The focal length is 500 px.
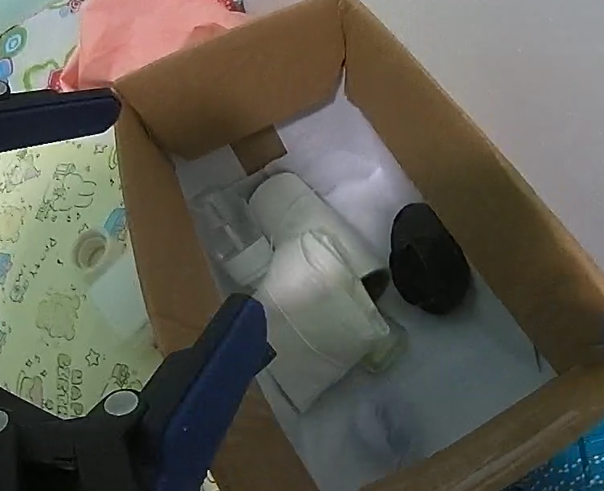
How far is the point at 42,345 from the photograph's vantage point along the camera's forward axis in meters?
0.345

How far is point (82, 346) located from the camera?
341 millimetres

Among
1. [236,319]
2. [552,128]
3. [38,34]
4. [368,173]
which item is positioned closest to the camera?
[236,319]

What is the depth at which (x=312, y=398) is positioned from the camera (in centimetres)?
28.8

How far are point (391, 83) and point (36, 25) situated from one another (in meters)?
0.635

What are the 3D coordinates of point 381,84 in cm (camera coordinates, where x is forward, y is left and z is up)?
(24.3, -3.9, 8.2)

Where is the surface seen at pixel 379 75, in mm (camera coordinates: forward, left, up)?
(238, -37, 85)

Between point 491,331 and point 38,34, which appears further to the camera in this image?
point 38,34

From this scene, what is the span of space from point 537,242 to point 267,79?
17.4cm

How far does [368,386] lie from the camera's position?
0.958 feet

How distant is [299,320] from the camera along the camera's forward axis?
0.271 meters

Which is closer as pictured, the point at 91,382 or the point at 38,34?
the point at 91,382

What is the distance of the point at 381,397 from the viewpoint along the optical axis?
0.944ft

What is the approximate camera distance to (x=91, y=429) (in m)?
0.079

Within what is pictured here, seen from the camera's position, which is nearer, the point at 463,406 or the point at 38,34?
the point at 463,406

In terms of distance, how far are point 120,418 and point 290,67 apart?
0.748 ft

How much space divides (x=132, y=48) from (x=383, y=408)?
0.366 metres

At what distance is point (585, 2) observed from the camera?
0.577 ft

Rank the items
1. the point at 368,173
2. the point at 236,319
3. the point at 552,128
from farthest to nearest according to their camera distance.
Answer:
the point at 368,173 > the point at 552,128 > the point at 236,319

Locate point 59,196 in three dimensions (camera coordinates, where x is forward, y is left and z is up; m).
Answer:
(0.420, 0.228, 0.034)

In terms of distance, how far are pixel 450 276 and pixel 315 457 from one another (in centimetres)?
13.8

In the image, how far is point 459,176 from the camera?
0.208 m

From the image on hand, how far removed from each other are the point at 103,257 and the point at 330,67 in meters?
0.238
